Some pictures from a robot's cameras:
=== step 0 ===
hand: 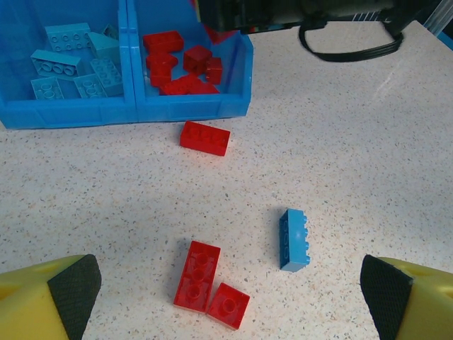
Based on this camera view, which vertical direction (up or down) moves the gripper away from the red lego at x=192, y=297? up
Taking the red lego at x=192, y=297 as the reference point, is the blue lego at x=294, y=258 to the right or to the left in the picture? right
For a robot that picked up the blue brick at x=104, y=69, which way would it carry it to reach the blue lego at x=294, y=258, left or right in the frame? right
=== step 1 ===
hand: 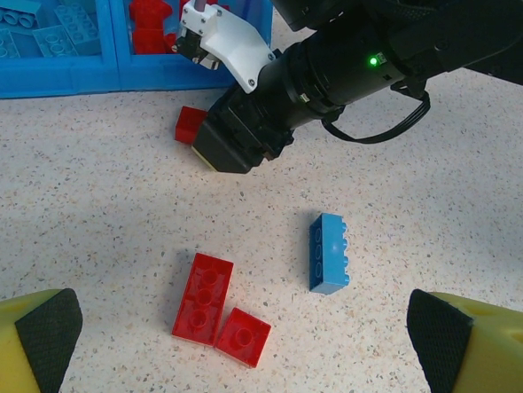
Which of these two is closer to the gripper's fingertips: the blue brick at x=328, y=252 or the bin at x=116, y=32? blue brick
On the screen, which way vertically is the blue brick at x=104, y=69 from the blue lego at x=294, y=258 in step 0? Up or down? up
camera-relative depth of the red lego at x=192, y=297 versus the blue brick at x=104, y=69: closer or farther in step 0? closer
